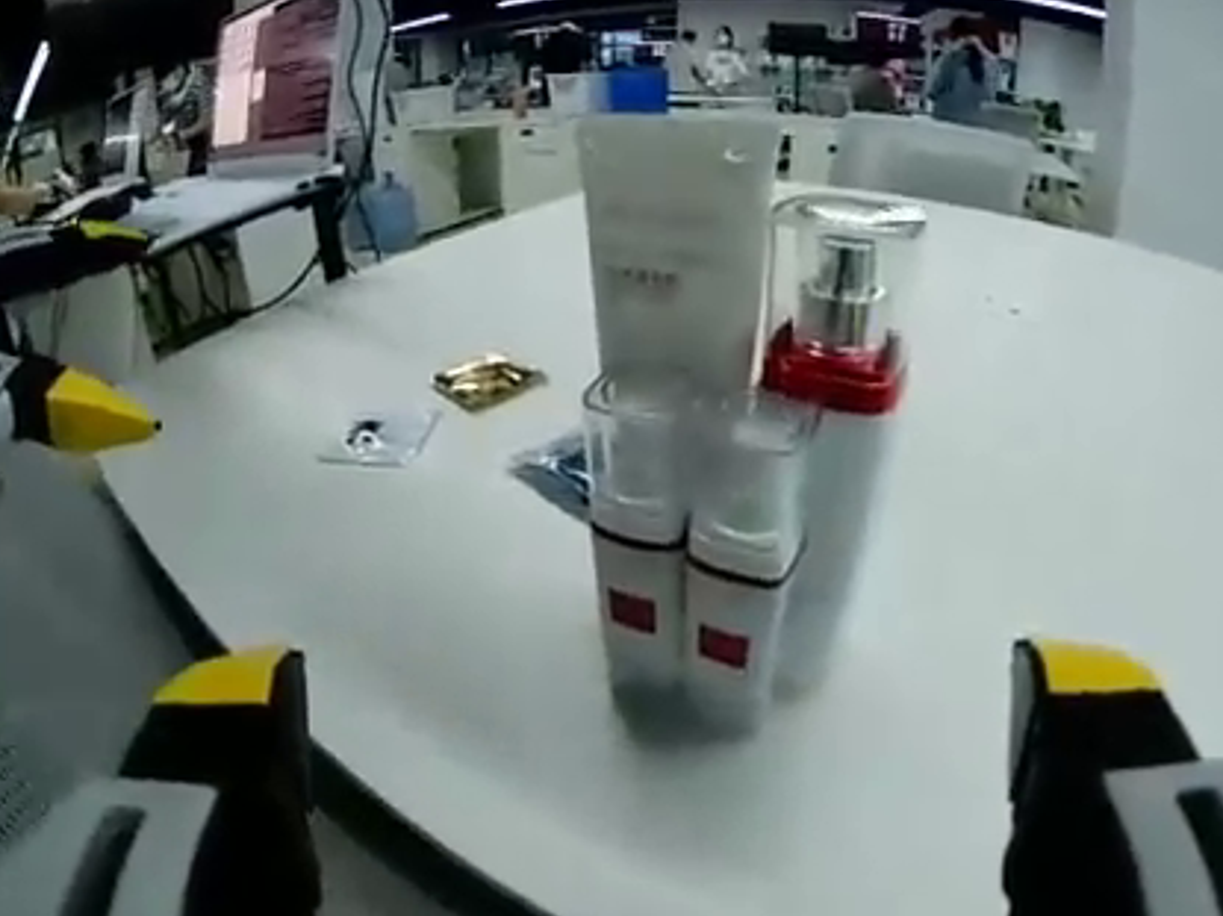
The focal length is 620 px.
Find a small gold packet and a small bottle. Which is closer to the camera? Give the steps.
Small gold packet: pixel (478, 381), depth ≈ 42.1 cm
Small bottle: pixel (755, 437), depth ≈ 14.3 cm
Depths: 14.3 < 42.1
Answer: small bottle
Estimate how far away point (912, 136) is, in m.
1.17
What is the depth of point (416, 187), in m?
3.47
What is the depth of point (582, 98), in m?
2.82
